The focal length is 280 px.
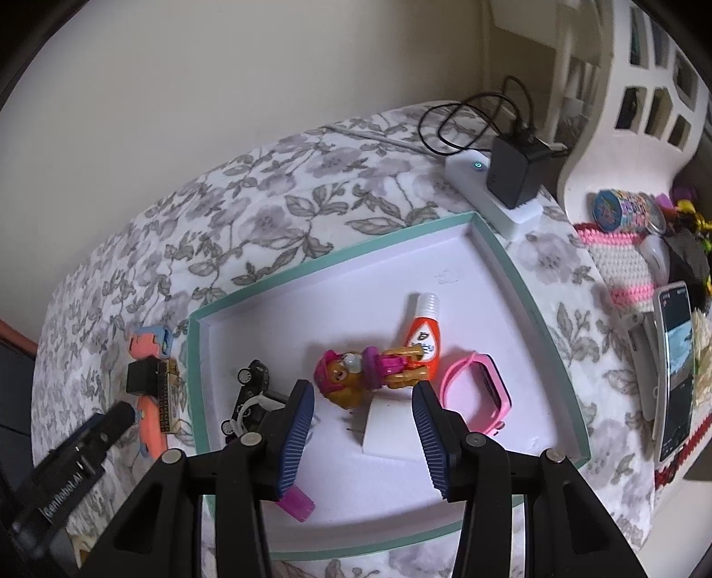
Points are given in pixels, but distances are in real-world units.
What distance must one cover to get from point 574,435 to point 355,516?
7.08 inches

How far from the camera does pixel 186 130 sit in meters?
0.375

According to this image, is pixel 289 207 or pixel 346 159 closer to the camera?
pixel 289 207

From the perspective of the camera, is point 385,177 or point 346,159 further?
point 346,159

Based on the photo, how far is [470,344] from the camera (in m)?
0.206

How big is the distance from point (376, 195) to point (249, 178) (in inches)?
8.32

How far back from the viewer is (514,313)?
0.683ft

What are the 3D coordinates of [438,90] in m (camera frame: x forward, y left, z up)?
(0.413, -0.153, 0.383)

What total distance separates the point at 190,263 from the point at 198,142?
0.260m

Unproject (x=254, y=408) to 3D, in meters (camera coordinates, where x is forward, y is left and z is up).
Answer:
(0.185, 0.077, -0.088)

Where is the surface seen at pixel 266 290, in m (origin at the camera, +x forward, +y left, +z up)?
(0.251, 0.084, 0.000)

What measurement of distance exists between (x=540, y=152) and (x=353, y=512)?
12.74 inches

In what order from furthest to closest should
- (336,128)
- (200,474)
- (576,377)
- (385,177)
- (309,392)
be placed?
(336,128) > (385,177) > (576,377) > (309,392) > (200,474)

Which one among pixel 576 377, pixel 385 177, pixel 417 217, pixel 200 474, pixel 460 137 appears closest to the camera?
pixel 200 474

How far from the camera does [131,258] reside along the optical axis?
0.382m

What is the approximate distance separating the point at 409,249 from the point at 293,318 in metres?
0.125

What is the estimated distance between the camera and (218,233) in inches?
13.16

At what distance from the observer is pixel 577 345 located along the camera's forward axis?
18.4 centimetres

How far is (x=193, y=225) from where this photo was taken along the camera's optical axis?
362 mm

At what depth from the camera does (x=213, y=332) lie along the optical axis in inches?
10.27

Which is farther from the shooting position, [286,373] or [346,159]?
[346,159]

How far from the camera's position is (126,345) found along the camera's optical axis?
29.0 cm

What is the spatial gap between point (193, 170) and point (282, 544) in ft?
1.919
